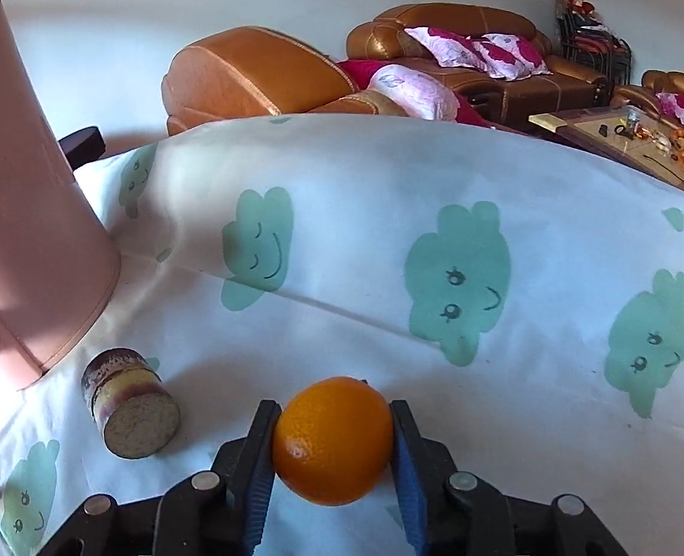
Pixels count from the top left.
<question>Give me the range from the camera to the cloud-print tablecloth at column 536, row 413. Give it in cm. Answer in a sentence.</question>
<answer>I'd say 11.9 cm.</answer>
<question>What's the z-distance of pixel column 126, row 545 from the camera (cm)? Tell me briefly.</question>
<answer>5.3 cm or so.</answer>
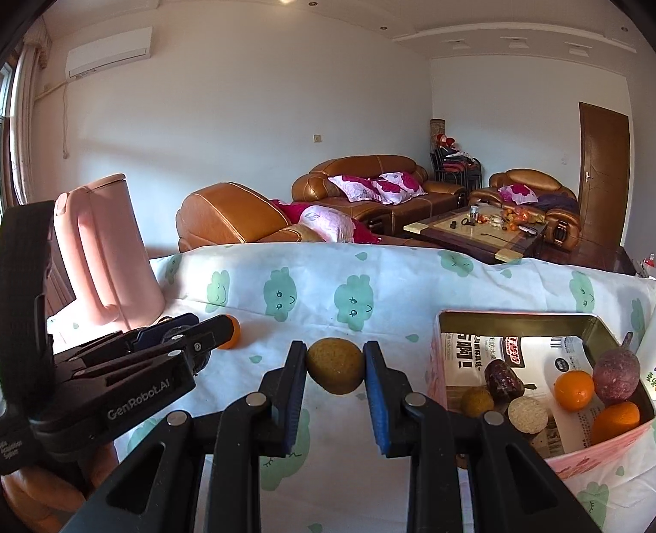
<question>Give me the range from the camera to pixel column 344, row 111. Give it in cm. Answer in a sentence.</question>
<answer>I'd say 275.5 cm.</answer>
<question>What's the z-distance of the low coffee table at column 479, row 234 from the camera (cm)? Tell me briefly.</question>
<answer>144.4 cm or so.</answer>
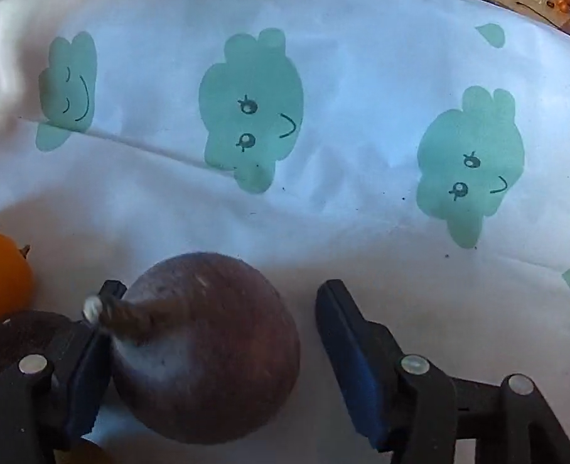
<question>Give me the range from the camera to the stem at column 129, row 319. Give it in cm. Answer in a sentence.</question>
<answer>I'd say 7.3 cm.</answer>
<question>What's the z-distance of pixel column 107, row 215 from the camera (cm)? Tell me briefly.</question>
<answer>13.9 cm or so.</answer>
